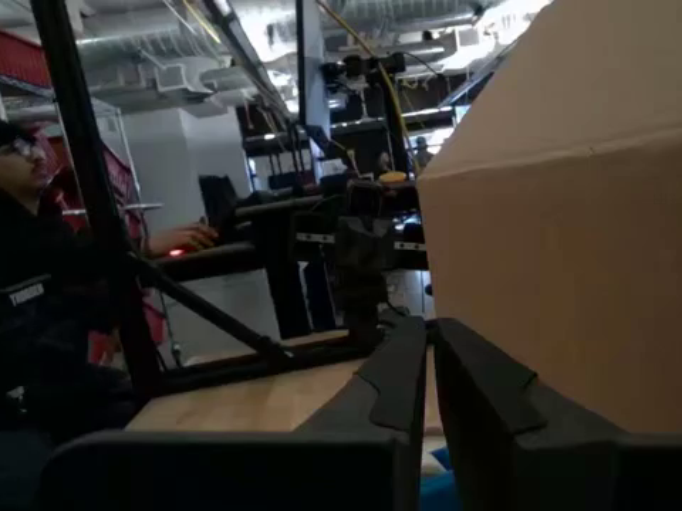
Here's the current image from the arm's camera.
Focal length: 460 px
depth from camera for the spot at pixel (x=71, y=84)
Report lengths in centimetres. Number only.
69.1
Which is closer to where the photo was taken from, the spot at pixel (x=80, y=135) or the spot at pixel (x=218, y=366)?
spot at pixel (x=80, y=135)
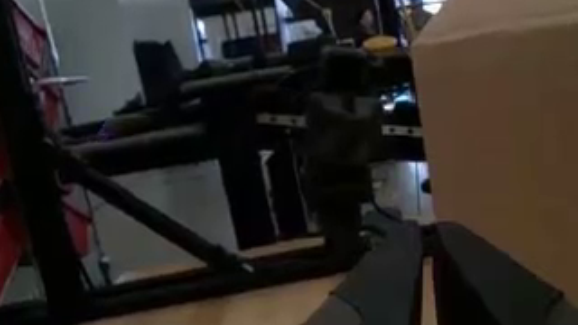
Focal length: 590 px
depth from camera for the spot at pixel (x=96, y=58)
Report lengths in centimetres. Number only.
397.9
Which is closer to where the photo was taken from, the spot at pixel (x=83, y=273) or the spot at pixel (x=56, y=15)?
spot at pixel (x=83, y=273)
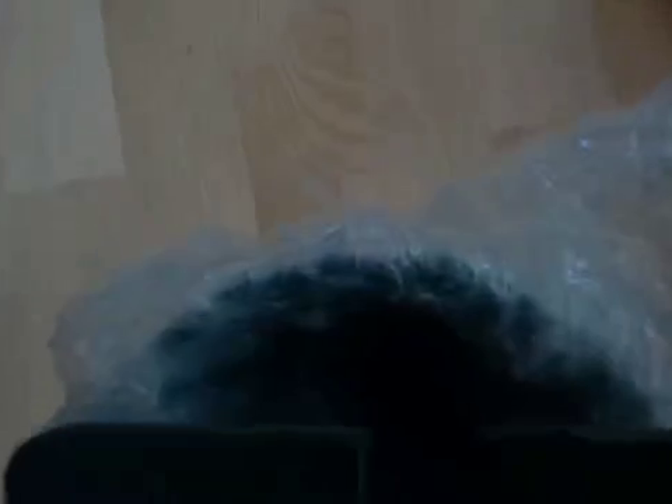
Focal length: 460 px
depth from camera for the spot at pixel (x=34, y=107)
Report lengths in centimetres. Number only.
14.7
